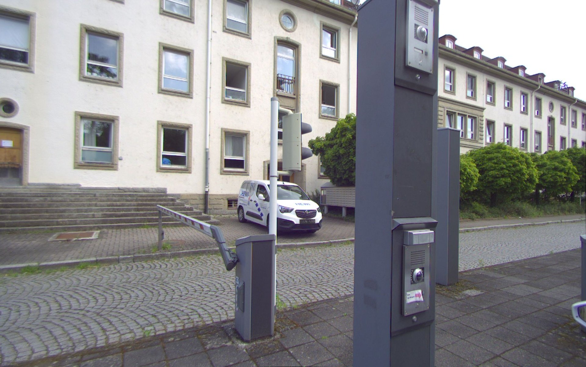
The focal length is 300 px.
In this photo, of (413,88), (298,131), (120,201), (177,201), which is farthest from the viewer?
(177,201)

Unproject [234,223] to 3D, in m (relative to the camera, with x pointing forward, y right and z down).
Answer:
(11.70, -2.36, 1.39)

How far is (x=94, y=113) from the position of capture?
12563 mm

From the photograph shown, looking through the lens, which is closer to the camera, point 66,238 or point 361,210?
point 66,238

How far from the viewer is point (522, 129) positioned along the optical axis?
1201 inches

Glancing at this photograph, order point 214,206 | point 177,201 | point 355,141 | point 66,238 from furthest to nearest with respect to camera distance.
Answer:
point 214,206 > point 177,201 > point 66,238 > point 355,141

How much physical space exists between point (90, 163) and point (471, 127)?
27.7 m

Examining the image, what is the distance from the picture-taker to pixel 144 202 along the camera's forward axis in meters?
11.4

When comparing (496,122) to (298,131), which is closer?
(298,131)

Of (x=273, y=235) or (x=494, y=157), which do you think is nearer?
(x=273, y=235)

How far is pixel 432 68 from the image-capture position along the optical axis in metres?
1.28

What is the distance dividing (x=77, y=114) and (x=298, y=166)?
1316cm

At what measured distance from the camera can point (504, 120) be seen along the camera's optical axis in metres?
28.6

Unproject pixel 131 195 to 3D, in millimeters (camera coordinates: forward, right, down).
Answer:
(11534, -6274, 355)

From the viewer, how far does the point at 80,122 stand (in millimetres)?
12532

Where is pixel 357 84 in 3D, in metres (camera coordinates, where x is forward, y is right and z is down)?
(1.34, 0.28, -0.43)

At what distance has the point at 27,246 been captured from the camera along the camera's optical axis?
7208mm

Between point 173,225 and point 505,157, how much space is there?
1868cm

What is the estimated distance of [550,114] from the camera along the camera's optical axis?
1312 inches

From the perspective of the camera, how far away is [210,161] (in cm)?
1497

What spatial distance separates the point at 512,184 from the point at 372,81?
2161cm

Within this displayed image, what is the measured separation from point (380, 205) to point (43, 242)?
1442 cm

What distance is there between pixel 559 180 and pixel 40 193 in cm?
2979
